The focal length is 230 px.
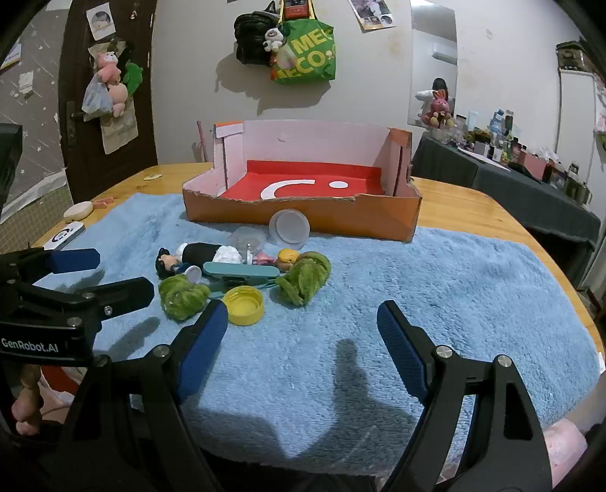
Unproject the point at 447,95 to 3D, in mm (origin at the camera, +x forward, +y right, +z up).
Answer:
(922, 821, 825)

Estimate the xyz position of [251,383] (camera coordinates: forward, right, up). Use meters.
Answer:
(0.118, -0.029, -0.084)

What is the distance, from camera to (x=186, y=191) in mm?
254

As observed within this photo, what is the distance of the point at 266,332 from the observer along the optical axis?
0.485 ft

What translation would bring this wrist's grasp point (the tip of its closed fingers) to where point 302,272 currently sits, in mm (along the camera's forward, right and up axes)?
(40, 0, 14)

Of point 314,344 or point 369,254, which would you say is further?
point 369,254

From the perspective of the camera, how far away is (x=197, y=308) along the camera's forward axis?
150 mm

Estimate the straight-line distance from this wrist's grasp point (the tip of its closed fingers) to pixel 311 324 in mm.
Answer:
32

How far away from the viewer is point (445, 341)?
5.15 inches

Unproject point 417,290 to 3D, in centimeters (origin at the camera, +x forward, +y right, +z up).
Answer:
(17.7, 9.9, -4.1)

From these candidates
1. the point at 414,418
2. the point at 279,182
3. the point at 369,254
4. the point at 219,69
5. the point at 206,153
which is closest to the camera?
the point at 414,418

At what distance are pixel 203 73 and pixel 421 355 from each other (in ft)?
5.409

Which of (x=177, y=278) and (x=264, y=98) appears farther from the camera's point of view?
(x=264, y=98)

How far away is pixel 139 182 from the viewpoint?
45.8 centimetres

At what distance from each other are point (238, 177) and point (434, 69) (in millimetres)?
1294

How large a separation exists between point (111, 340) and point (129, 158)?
5.160ft

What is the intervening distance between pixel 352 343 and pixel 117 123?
5.336 ft

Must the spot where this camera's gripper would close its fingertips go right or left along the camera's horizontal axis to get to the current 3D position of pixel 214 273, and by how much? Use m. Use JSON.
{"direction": "left", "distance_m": 0.065}

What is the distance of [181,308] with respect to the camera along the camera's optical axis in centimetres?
14.3

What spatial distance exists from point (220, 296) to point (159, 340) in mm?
61

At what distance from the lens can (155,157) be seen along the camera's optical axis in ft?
4.675

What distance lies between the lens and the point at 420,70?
0.899 m

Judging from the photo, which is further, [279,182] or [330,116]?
[330,116]

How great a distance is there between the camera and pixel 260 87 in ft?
3.699

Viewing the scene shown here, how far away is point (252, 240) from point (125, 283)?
0.460 ft

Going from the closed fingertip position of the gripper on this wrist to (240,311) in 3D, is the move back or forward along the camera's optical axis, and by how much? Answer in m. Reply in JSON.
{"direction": "forward", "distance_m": 0.030}

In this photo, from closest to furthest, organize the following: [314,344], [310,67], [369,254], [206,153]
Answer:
[314,344]
[369,254]
[310,67]
[206,153]
